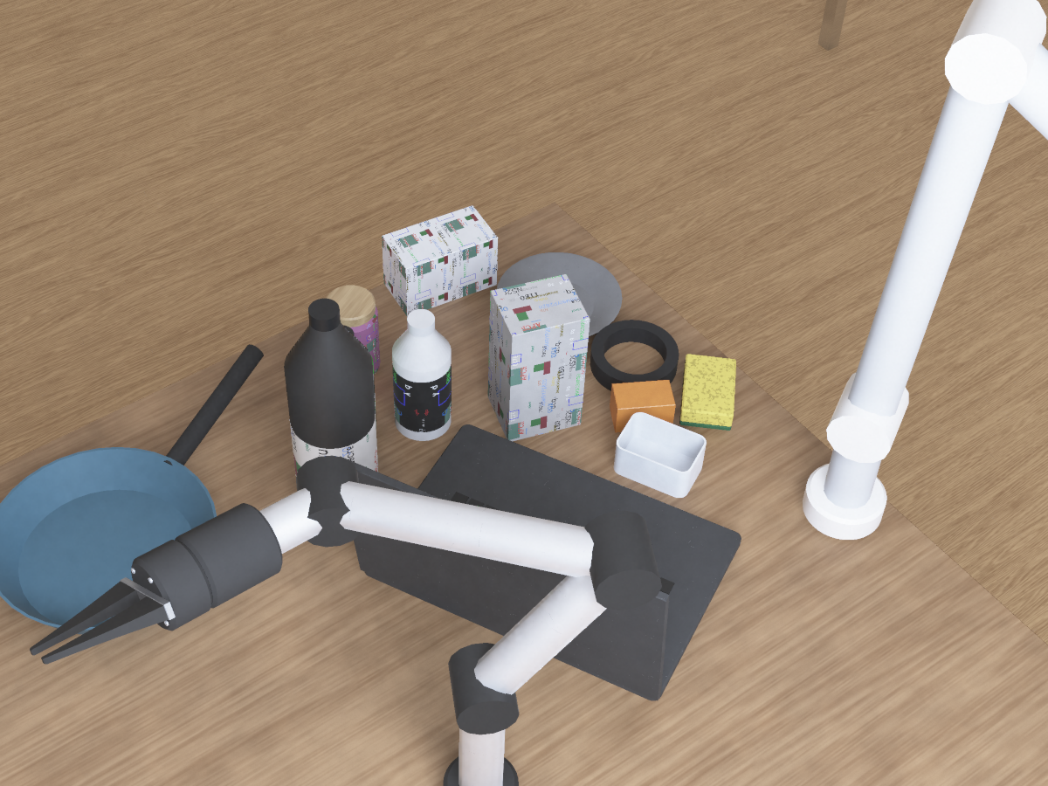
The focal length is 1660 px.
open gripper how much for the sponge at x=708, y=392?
0.06 metres.

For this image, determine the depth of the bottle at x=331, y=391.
1.62 metres.

